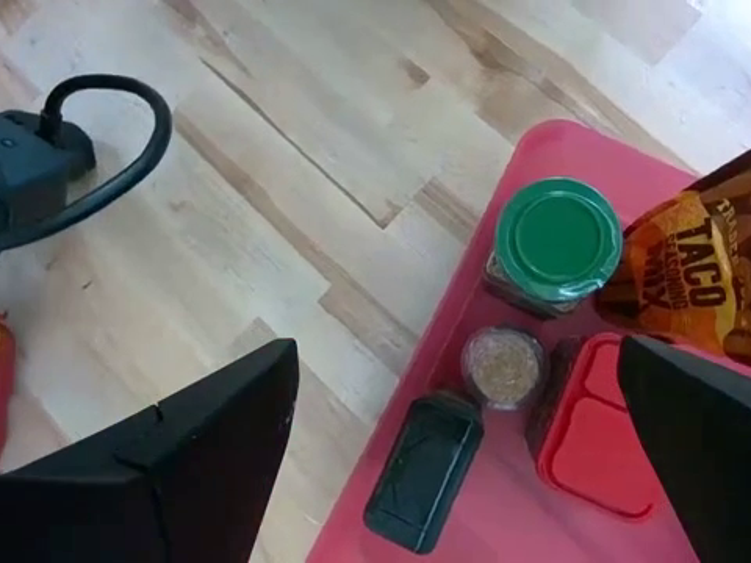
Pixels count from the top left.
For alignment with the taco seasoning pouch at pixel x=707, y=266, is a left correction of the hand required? No
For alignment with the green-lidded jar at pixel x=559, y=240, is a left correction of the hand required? No
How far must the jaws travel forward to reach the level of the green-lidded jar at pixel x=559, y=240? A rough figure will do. About 8 cm
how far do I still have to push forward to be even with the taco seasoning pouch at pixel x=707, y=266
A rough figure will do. About 9 cm
